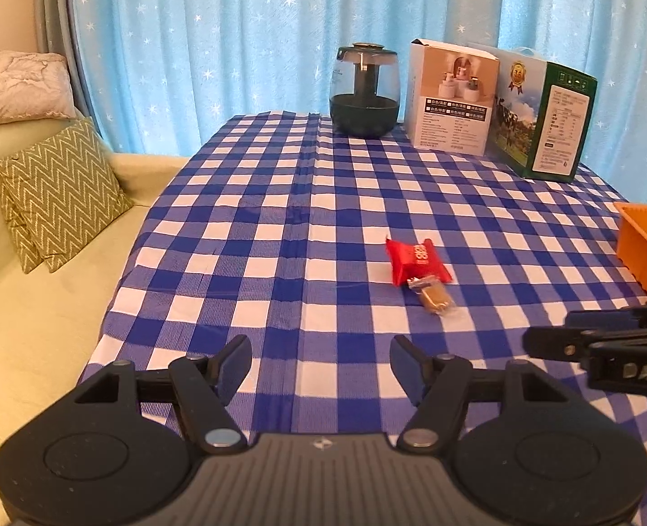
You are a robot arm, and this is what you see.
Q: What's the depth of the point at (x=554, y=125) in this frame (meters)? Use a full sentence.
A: The point at (x=554, y=125) appears at a camera distance of 0.405 m.
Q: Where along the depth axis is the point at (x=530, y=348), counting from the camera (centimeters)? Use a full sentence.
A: Measured from the camera, the point at (x=530, y=348) is 17.0 cm away.
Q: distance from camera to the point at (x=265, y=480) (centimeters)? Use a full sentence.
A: The range from the camera to the point at (x=265, y=480) is 4.9 cm.
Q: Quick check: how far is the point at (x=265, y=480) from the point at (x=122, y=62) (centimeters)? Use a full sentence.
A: The segment joining the point at (x=265, y=480) and the point at (x=122, y=62) has a length of 127.3 cm.
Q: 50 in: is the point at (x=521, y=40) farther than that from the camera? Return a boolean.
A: False
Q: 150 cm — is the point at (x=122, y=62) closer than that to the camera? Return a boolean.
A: True
